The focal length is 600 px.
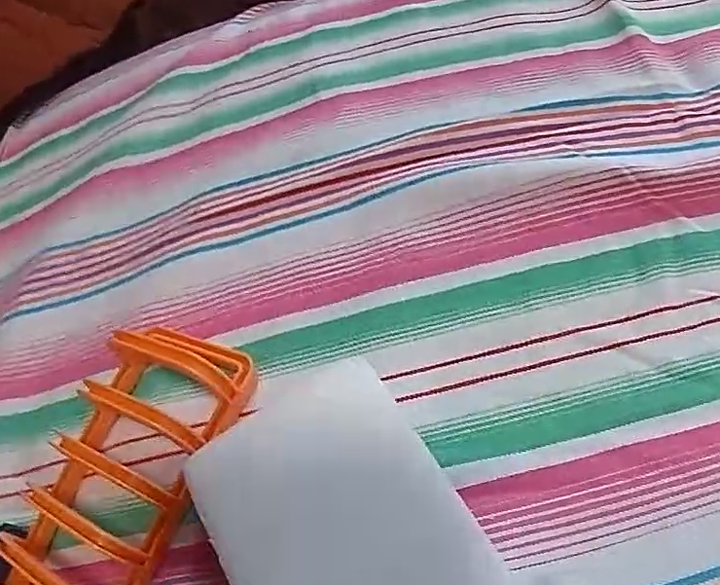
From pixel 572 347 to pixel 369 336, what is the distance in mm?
59

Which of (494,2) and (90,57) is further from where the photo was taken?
(90,57)

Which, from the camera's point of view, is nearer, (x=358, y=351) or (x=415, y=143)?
(x=358, y=351)

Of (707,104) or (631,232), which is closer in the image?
(631,232)

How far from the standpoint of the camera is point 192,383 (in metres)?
0.183

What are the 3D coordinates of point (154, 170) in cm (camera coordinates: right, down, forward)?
(-9.1, -5.8, 25.6)

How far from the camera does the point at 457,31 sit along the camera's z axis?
25.8 centimetres

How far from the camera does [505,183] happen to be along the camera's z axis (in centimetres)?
19.7

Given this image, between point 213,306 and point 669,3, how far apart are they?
249 millimetres

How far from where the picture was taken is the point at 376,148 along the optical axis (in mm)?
223

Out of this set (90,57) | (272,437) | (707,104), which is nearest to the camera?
(272,437)

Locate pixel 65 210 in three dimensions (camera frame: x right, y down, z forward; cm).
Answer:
(-13.9, -4.5, 26.2)

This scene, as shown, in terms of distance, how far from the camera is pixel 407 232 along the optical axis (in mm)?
196

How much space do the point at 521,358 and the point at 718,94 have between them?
14.7 centimetres

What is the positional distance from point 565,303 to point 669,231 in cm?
4.5

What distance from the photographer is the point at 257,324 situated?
0.190 m

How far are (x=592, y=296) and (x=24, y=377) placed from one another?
20.6 cm

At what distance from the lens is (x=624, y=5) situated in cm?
24.3

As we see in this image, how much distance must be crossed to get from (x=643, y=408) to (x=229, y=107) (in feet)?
0.716

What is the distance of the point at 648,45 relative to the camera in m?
0.224

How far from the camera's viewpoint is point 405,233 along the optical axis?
196 mm

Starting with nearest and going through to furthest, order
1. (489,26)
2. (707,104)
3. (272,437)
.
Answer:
(272,437) < (707,104) < (489,26)

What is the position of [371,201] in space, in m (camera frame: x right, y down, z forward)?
(0.004, -0.032, 0.208)
